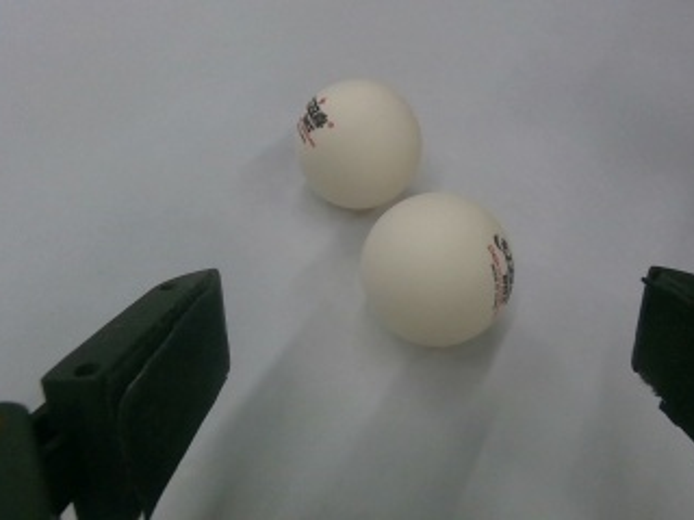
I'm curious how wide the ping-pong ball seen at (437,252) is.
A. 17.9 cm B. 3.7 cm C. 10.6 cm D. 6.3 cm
B
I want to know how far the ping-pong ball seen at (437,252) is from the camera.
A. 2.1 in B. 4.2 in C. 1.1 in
B
